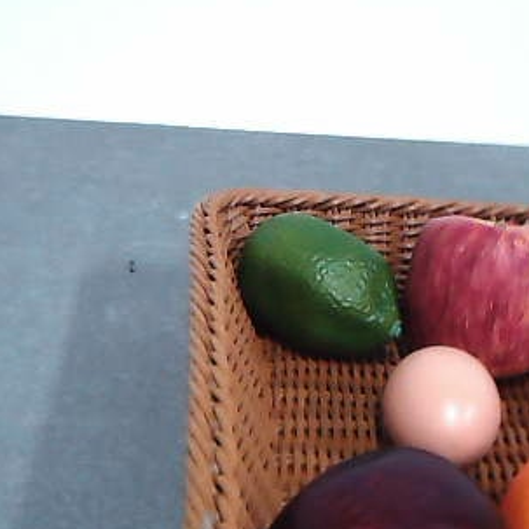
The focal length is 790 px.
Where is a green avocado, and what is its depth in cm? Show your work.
Location: (315, 283)
Opposite edges: (243, 252), (400, 330)
Span in the image = √((400 - 243)² + (330 - 252)²) = 175 px
True span ≈ 8.1 cm
Distance from the camera = focal length × true span / span in the image = 790 × 8.1 / 175 = 36.6 cm
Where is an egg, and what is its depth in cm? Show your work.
Location: (439, 395)
Opposite edges: (388, 384), (499, 420)
Span in the image = √((499 - 388)² + (420 - 384)²) = 117 px
True span ≈ 4.3 cm
Distance from the camera = focal length × true span / span in the image = 790 × 4.3 / 117 = 29.0 cm
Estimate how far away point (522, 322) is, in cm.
33.3
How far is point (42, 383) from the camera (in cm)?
36.0
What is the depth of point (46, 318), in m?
0.409
